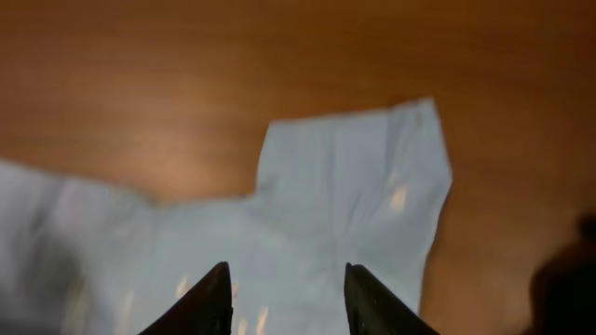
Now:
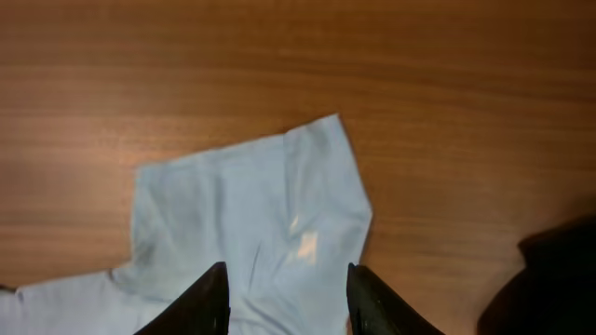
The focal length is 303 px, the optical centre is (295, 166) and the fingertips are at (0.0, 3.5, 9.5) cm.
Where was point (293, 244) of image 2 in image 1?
[387, 195]
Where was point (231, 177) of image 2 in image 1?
[342, 139]
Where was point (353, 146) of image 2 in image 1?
[442, 125]
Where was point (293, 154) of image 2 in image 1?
[395, 127]
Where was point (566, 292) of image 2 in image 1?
out of view
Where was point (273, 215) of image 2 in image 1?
[373, 171]
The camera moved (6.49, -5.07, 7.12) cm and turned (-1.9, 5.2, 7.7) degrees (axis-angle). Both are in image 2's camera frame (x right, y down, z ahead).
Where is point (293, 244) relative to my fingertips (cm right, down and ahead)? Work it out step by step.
In image 1: (387, 195)
Lens distortion: small
Corrected for the turn = (387, 195) rotated by (1.9, -5.2, -7.7) degrees = (360, 174)
Parallax in y = 174 - 244 = -70 px
Pixels from centre = 174 - 166 = 8 px
Depth = (focal length * move down - pixels from centre * move ahead) / parallax = (303 * (-5.07) - 8 * 7.12) / (-70) = (-1536.21 - 56.96) / (-70) = -1593.17 / (-70) = 22.8 cm
Right of the camera = (x - centre x) * depth / focal length = (293 - 295) * 22.8 / 303 = -0.2 cm
Down from the camera = (y - centre y) * depth / focal length = (244 - 166) * 22.8 / 303 = 5.9 cm
Offset = (right, down, depth) - fingertips = (-0.2, 5.9, 22.8) - (0.0, 3.5, 9.5) = (-0.2, 2.4, 13.3) cm
Between the fingers? no
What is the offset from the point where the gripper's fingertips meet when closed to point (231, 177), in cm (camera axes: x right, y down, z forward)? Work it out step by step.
In image 1: (342, 139)
Lens distortion: small
Corrected for the turn = (342, 139) rotated by (1.9, -5.2, -7.7) degrees = (310, 125)
Parallax in x = 310 - 231 = 79 px
Pixels from centre = 310 - 295 = 15 px
Depth = (focal length * move right - pixels from centre * move ahead) / parallax = (303 * 6.49 - 15 * 7.12) / 79 = (1966.47 - 106.8) / 79 = 1859.67 / 79 = 23.5 cm
Right of the camera = (x - centre x) * depth / focal length = (231 - 295) * 23.5 / 303 = -5.0 cm
Down from the camera = (y - centre y) * depth / focal length = (177 - 166) * 23.5 / 303 = 0.9 cm
Offset = (right, down, depth) - fingertips = (-5.0, 0.9, 23.5) - (0.0, 3.5, 9.5) = (-5.0, -2.6, 14.0) cm
Between the fingers? no
